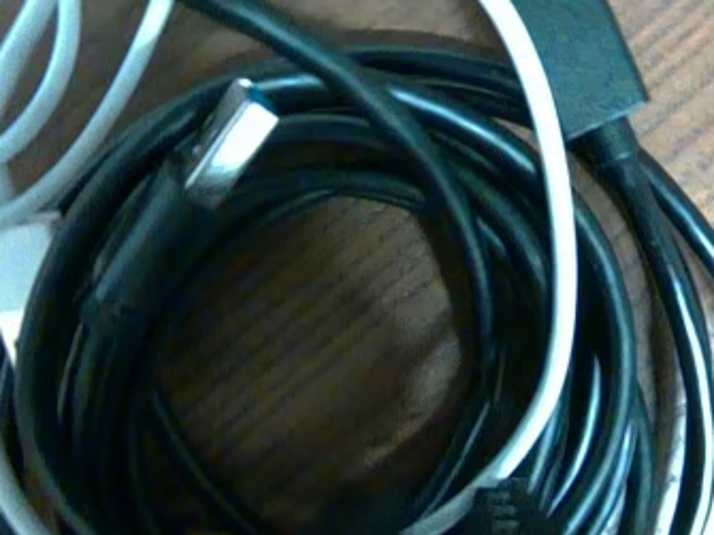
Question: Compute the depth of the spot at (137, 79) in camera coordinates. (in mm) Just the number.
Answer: 119

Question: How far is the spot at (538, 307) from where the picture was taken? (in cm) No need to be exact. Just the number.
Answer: 11

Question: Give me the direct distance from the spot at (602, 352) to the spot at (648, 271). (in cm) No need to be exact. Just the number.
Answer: 2

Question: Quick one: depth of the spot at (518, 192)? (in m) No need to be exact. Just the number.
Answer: 0.11

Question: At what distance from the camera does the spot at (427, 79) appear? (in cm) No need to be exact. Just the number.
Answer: 11

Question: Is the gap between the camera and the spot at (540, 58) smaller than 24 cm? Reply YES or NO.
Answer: YES

